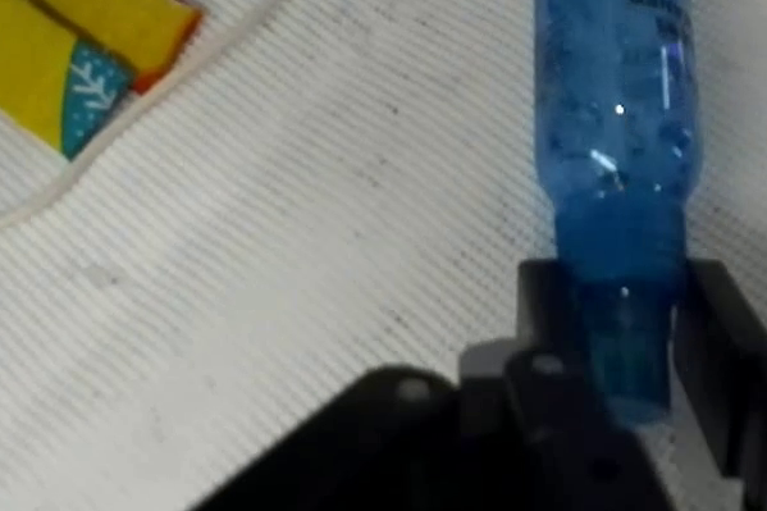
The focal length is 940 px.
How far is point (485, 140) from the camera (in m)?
0.206
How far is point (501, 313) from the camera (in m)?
0.190
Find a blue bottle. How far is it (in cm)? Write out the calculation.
Pixel: (620, 149)
Edges: (535, 123), (695, 118)
Apparent span = √((695 - 535)² + (123 - 118)²) = 160 px
Physical span ≈ 3.0 cm
Depth = focal length · physical span / apparent span = 940 · 3.0 / 160 = 17.6 cm
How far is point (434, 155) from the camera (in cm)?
20.6
